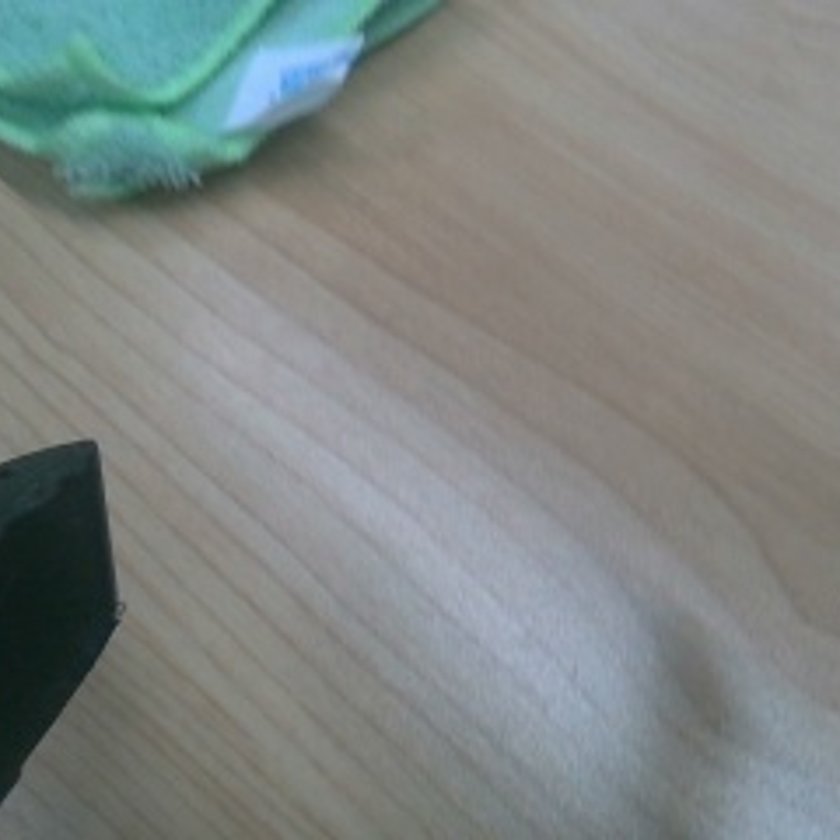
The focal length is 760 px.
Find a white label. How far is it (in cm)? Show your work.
Position in the image: (295, 78)
Edge pixels: (289, 49), (299, 115)
Apparent size = sqrt((299 - 289)^2 + (115 - 49)^2) = 67 px
Physical size: about 1.5 cm
Distance = focal length * physical size / apparent size = 760 * 1.5 / 67 = 17.0 cm
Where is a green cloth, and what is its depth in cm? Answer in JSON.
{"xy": [113, 85], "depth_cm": 15.5}
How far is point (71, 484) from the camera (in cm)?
7.7
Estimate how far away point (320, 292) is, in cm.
15.7
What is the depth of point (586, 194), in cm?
17.1
